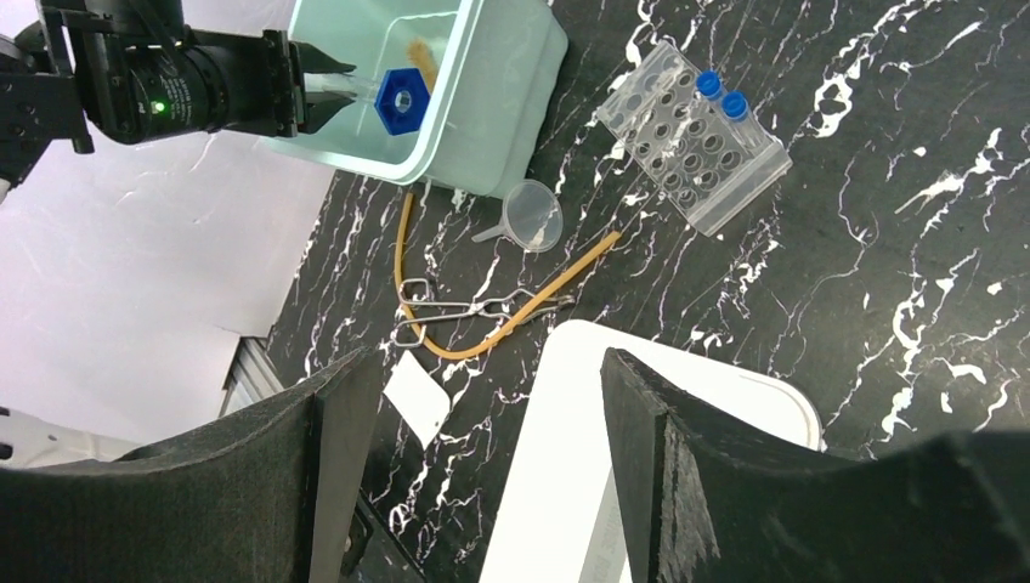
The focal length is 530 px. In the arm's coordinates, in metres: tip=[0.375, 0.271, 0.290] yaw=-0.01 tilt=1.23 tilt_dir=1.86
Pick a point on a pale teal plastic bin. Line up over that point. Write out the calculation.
Pale teal plastic bin: at (498, 41)
Where the gripper would land: (751, 395)
Gap right in the picture ≈ -0.130 m
Gap up in the picture ≈ 0.275 m
Picture right, in the arm's axes = (cos(yaw), sin(yaw)) = (cos(-0.01), sin(-0.01)) = (1.000, -0.010)
Picture up, in the arm's axes = (-sin(yaw), cos(yaw)) = (0.010, 1.000)
Move = gap right × picture right + gap up × picture up = -0.130 × (1.000, -0.010) + 0.275 × (0.010, 1.000) = (-0.127, 0.276) m
New position = tip + move = (0.375, 0.271) + (-0.127, 0.276) = (0.248, 0.547) m
Length of the move = √((-0.127)² + 0.276²) = 0.304 m
Lined up to begin with (within 0.02 m)? 0.304 ≥ 0.02, so no
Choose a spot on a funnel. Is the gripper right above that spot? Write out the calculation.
Funnel: at (531, 211)
Where the gripper would land: (751, 395)
Gap right in the picture ≈ -0.171 m
Gap up in the picture ≈ 0.172 m
Picture right, in the arm's axes = (cos(yaw), sin(yaw)) = (cos(-0.01), sin(-0.01)) = (1.000, -0.010)
Picture up, in the arm's axes = (-sin(yaw), cos(yaw)) = (0.010, 1.000)
Move = gap right × picture right + gap up × picture up = -0.171 × (1.000, -0.010) + 0.172 × (0.010, 1.000) = (-0.169, 0.174) m
New position = tip + move = (0.375, 0.271) + (-0.169, 0.174) = (0.206, 0.445) m
Length of the move = √((-0.169)² + 0.174²) = 0.243 m
Lined up (within 0.02 m)? 0.243 ≥ 0.02, so no
